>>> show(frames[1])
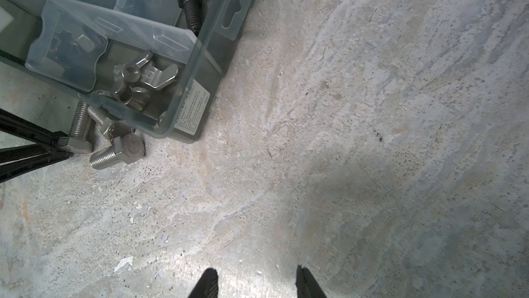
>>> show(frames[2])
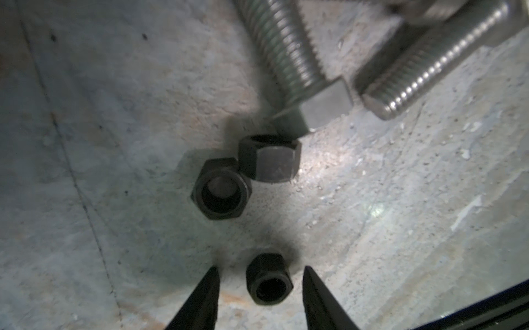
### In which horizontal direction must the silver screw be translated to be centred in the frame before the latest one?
right

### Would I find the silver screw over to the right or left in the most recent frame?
right

